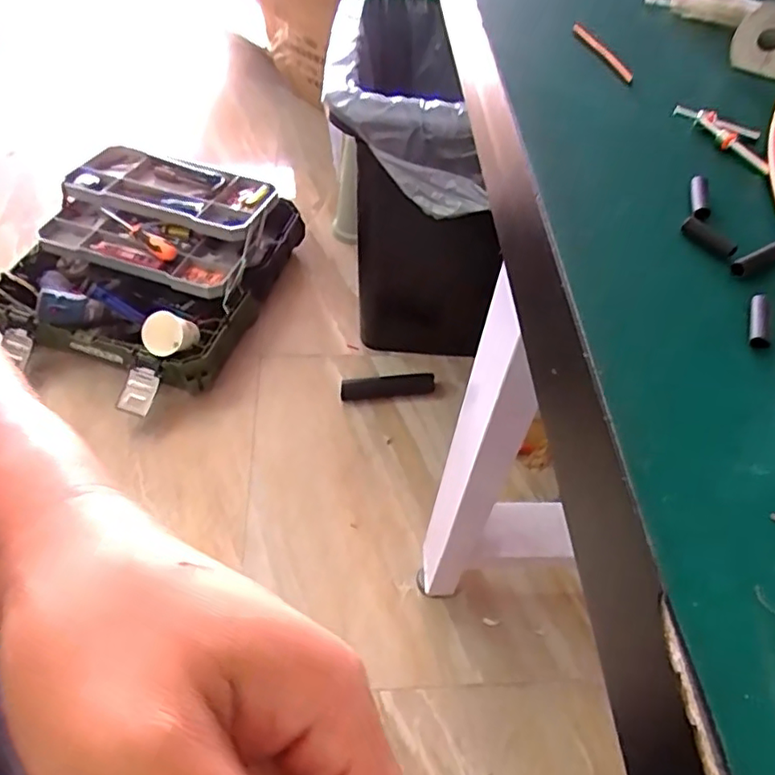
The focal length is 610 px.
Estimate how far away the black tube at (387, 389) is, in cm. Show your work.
Edge pixels: (339, 393), (435, 384)
Physical size ≈ 17.9 cm
Apparent size = √((435 − 339)² + (393 − 384)²) = 96 px
Distance from the camera = focal length × physical size / apparent size = 610 × 17.9 / 96 = 113.7 cm
